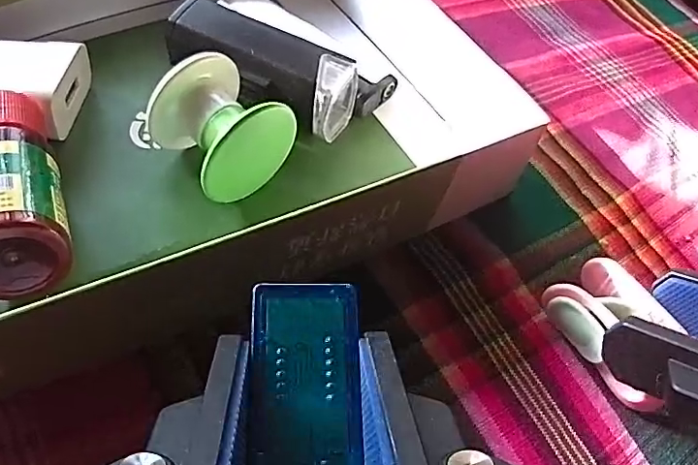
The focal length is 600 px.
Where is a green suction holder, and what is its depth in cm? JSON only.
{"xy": [193, 106], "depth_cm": 16.8}
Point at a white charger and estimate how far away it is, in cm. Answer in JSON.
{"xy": [53, 75], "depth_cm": 17.6}
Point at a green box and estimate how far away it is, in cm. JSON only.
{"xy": [166, 259], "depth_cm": 12.1}
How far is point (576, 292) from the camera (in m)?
0.15
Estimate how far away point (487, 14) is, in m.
0.26
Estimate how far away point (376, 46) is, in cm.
23.0
